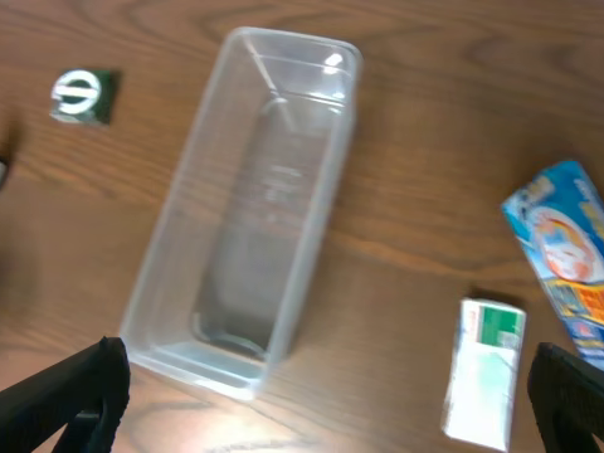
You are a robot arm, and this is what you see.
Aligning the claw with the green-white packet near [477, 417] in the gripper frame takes 128 mm to the right and 225 mm down.
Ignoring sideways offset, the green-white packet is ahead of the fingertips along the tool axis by 179 mm.
